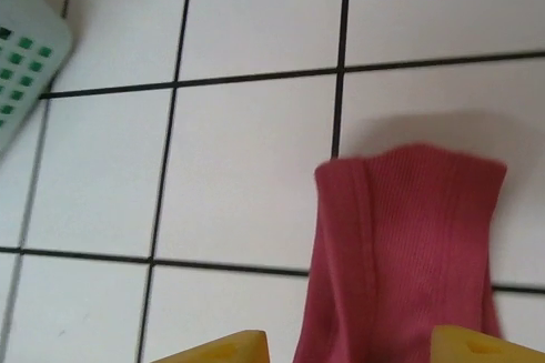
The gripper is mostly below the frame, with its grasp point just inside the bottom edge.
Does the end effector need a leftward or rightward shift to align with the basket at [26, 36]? Left, I think.
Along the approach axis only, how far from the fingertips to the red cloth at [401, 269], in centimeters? 8.5 cm.
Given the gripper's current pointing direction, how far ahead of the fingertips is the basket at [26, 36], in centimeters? I'd say 18.5 cm.
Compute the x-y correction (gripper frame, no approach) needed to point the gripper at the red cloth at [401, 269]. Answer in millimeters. Go 25 mm right and 42 mm down.
